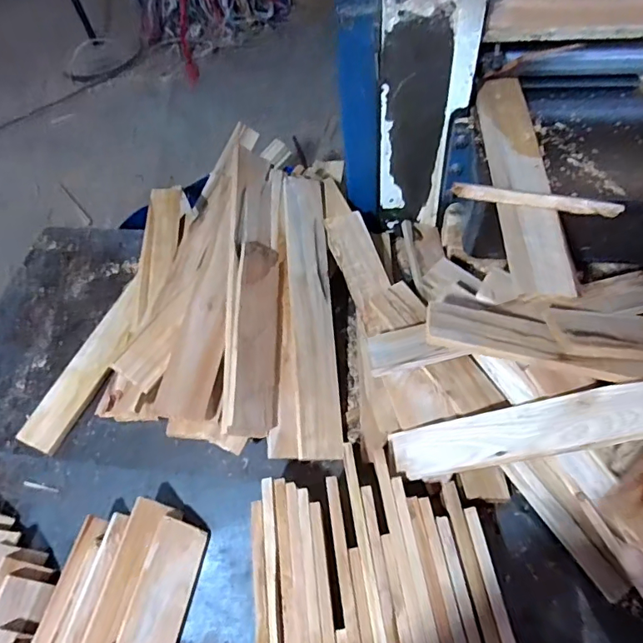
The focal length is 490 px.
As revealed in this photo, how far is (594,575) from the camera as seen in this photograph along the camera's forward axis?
0.59m

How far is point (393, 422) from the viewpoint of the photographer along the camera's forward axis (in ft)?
2.35

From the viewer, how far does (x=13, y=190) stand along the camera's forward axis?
79.71 inches

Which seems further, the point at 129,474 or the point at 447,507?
the point at 129,474

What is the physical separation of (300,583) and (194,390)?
10.93 inches

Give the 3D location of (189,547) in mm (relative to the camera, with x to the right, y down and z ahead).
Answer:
(-176, 302, 653)

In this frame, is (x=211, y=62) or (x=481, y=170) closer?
(x=481, y=170)

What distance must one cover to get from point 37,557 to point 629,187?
2.996ft

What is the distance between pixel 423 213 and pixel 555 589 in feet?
1.99

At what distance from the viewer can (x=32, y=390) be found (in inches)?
32.82

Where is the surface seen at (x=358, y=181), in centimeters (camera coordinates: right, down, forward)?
(6.6, -24.9, 86.6)

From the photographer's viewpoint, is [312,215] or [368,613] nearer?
[368,613]

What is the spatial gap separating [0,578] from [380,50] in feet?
2.80

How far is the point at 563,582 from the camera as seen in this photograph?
607 mm

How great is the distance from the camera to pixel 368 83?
707 millimetres

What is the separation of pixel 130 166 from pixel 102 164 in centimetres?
11.6

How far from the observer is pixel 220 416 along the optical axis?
0.67 metres

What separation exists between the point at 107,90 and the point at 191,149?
1.816ft

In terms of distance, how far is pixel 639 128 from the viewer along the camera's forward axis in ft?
2.22

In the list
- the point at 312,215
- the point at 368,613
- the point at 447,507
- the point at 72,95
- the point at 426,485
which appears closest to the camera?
the point at 368,613

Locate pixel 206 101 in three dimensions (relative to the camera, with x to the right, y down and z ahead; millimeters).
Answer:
(-546, -1050, 2330)

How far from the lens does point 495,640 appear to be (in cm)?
52.5

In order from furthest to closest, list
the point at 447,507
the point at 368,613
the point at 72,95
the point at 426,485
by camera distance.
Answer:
1. the point at 72,95
2. the point at 426,485
3. the point at 447,507
4. the point at 368,613
